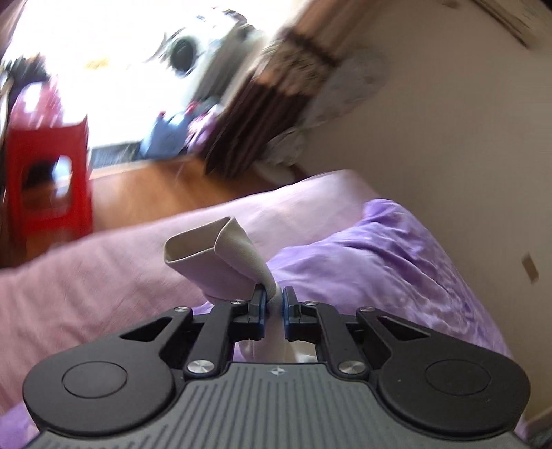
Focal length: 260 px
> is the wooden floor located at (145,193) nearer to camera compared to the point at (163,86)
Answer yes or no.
yes
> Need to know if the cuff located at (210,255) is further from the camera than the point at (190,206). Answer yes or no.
no
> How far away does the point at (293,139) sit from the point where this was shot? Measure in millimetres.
around 1706 millimetres
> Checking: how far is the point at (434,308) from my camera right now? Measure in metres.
around 0.619 metres
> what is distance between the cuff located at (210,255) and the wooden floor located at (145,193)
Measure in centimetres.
around 112.2 centimetres
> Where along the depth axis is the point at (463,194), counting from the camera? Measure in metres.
around 1.449 metres
